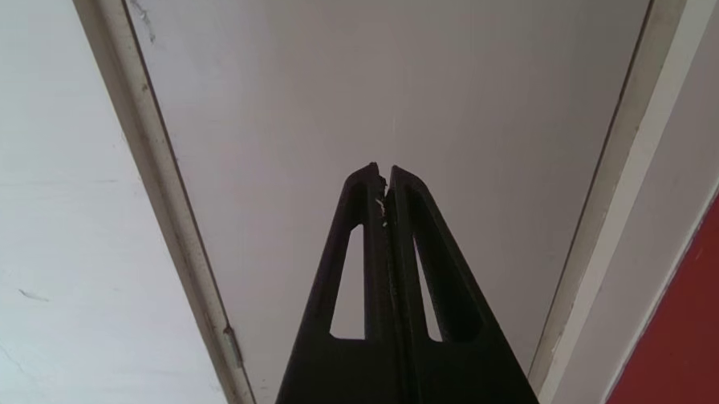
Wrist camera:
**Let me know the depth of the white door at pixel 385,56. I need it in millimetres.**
536 mm

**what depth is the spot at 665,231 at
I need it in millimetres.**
657 mm

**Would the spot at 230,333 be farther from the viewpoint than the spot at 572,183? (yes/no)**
yes

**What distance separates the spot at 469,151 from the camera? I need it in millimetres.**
617 mm

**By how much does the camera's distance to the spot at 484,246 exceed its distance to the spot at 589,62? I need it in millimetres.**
173 mm

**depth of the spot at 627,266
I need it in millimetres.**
698 mm

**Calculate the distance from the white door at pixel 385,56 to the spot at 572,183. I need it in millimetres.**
291 mm

